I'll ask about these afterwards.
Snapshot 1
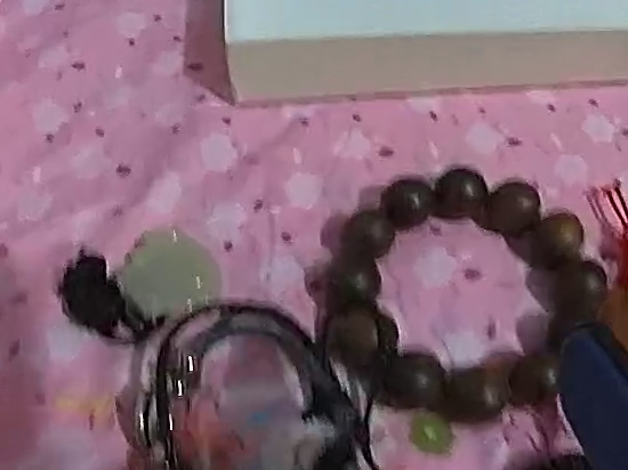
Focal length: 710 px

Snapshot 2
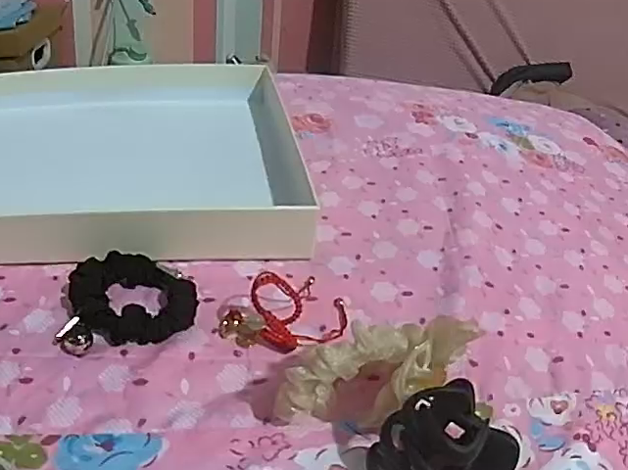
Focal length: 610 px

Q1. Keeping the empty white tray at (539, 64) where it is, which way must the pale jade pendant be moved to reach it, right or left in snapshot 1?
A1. Right

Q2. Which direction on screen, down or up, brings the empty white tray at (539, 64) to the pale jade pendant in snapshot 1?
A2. Down

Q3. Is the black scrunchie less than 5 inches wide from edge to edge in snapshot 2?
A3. Yes

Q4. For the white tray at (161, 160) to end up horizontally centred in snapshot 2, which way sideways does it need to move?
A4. Right

